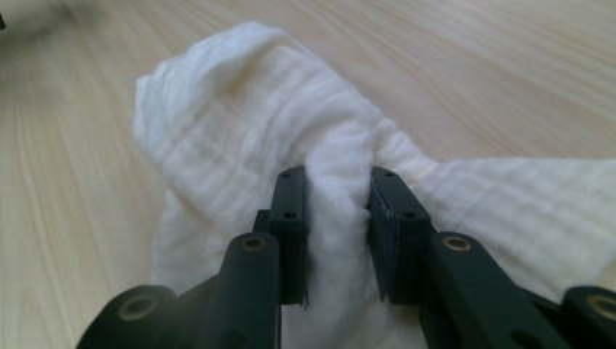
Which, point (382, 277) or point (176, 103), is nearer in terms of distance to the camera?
point (382, 277)

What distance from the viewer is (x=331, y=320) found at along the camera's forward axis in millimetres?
81

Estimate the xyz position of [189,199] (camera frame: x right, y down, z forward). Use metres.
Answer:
(-0.043, 0.009, 0.114)

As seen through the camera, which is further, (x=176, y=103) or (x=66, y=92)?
(x=66, y=92)

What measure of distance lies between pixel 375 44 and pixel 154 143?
0.113m

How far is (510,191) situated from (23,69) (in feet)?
1.060

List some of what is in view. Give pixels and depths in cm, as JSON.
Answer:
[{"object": "white cloth", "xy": [291, 137], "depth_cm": 11.0}]

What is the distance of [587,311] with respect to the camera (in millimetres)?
53

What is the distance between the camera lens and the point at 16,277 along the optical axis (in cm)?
14.4

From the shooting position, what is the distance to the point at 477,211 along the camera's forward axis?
87 millimetres

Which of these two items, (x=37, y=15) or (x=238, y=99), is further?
(x=37, y=15)

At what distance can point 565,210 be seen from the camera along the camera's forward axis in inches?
3.21

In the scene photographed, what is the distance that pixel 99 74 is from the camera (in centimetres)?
20.8

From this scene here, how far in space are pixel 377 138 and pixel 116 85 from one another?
175 mm

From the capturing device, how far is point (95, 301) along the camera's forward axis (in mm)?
127

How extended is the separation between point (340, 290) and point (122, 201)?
11.8 centimetres

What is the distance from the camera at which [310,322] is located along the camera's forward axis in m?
0.082

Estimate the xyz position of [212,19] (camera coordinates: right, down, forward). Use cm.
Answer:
(-6.2, -10.0, 20.4)
